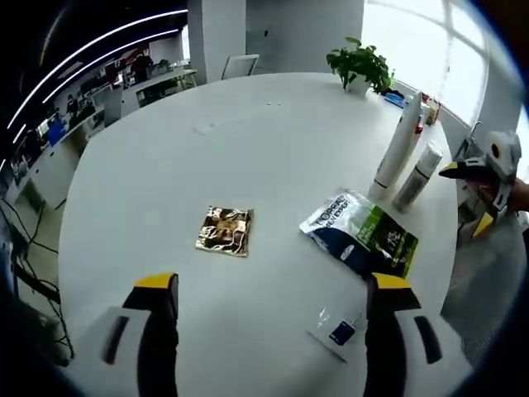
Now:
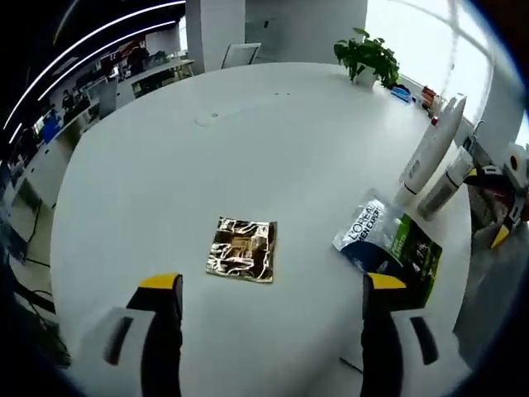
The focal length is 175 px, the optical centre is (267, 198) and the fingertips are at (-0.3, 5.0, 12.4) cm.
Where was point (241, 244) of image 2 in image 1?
[224, 226]
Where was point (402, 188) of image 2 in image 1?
[374, 183]
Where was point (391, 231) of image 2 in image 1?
[359, 220]
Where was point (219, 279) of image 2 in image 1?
[205, 253]
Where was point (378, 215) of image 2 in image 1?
[347, 206]
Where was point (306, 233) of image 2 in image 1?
[278, 219]
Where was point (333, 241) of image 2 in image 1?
[301, 225]
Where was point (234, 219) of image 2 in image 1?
[220, 207]
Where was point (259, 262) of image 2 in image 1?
[237, 240]
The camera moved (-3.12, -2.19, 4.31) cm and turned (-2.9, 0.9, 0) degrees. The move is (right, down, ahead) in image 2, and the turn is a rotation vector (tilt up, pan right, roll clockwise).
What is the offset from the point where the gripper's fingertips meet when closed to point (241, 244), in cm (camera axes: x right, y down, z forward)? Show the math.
In image 1: (224, 226)
Lens distortion: small
With the camera's turn undone = (224, 226) rotated by (2.9, -0.9, 0) degrees = (221, 217)
Disparity in y = 217 - 244 = -27 px
Pixels from centre = 217 - 198 = 19 px
Depth = (focal length · move down - pixels from centre · move ahead) / disparity = (175 · (-2.19) - 19 · 4.31) / (-27) = (-383.25 - 81.89) / (-27) = -465.14 / (-27) = 17.2 cm
Right of the camera ≈ -2.7 cm
Down from the camera ≈ 4.7 cm
From the fingertips = (right, down, depth) - fingertips = (-2.7, 4.7, 17.2) - (-0.3, 5.0, 12.4) = (-2.4, -0.3, 4.8) cm
Between the fingers? no
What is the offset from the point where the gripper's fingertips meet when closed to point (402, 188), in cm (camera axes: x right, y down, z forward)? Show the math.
In image 1: (374, 183)
Lens distortion: too large to triangulate
Depth by eye ≈ 19.7 cm
Right of the camera ≈ 19.3 cm
Down from the camera ≈ -1.4 cm
From the fingertips = (right, down, depth) - fingertips = (19.3, -1.4, 19.7) - (-0.3, 5.0, 12.4) = (19.6, -6.4, 7.3) cm
Between the fingers? no
